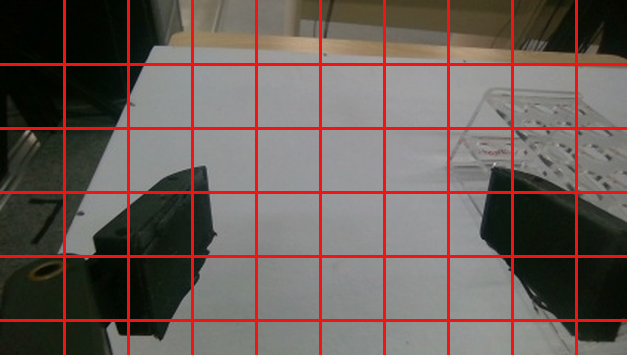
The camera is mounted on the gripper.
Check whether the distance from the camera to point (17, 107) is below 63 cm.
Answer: no
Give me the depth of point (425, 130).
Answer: roughly 31 cm
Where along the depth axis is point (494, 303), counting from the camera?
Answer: roughly 19 cm
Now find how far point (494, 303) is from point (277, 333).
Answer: roughly 13 cm
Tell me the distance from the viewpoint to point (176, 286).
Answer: roughly 7 cm
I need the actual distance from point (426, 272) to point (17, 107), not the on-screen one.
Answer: roughly 150 cm
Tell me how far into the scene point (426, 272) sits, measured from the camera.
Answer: roughly 20 cm
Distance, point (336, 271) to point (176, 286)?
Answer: roughly 13 cm
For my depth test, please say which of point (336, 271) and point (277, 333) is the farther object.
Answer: point (336, 271)
